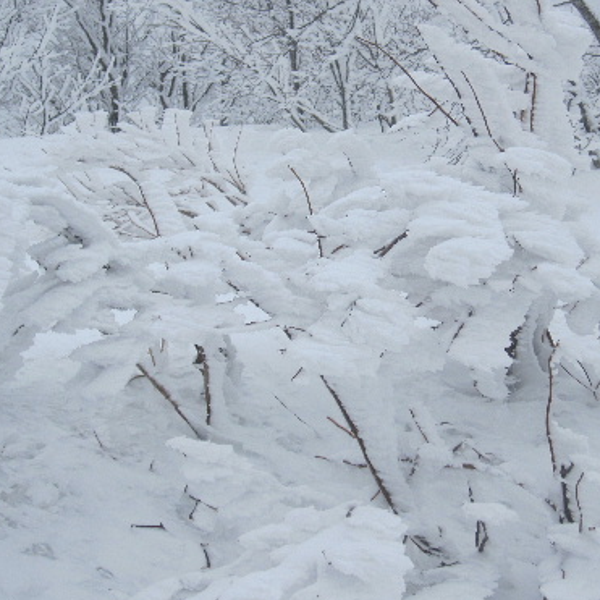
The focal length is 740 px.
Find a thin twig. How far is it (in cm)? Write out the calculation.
Location: (361, 445)
Edges: (324, 376), (397, 513)
Size in the image = √((397 − 324)² + (513 − 376)²) = 155 px
Physical size ≈ 26.0 cm
Distance = focal length × physical size / size in the image = 740 × 26.0 / 155 = 124.1 cm
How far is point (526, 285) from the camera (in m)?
1.07
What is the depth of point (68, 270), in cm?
114.7
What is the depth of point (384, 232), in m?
1.17
